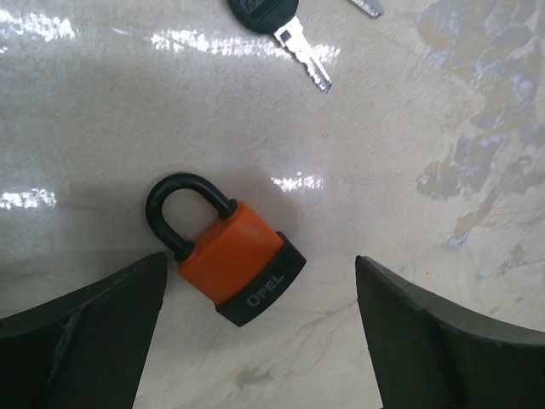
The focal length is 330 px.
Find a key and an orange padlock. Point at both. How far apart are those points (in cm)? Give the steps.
Key: at (271, 17), depth: about 12.8 cm
Orange padlock: at (241, 263), depth: about 14.3 cm
Offset across the image: about 9.9 cm
Depth offset = 14.3 - 12.8 = 1.5 cm
Total distance = sqrt(offset across the image^2 + depth offset^2) = sqrt(9.9^2 + 1.5^2) = 10.0 cm
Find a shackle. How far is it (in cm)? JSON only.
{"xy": [174, 182], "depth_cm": 13.5}
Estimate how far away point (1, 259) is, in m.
0.128
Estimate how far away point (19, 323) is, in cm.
7.4
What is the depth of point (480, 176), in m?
0.211
